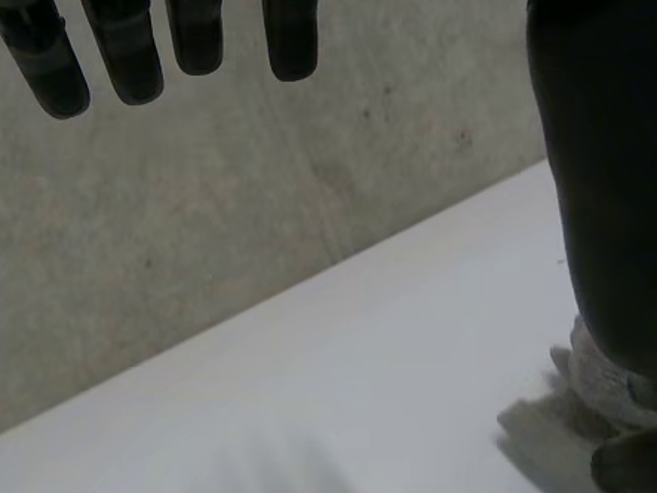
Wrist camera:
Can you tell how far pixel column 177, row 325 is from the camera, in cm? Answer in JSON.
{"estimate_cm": 67.4}
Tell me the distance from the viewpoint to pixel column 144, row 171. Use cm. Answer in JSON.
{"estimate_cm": 63.7}
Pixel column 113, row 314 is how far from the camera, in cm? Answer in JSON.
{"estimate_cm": 64.9}
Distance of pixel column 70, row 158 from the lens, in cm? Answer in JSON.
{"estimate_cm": 61.0}
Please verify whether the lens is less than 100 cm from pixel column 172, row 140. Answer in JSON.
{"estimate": true}
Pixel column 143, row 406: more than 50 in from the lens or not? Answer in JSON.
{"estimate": false}
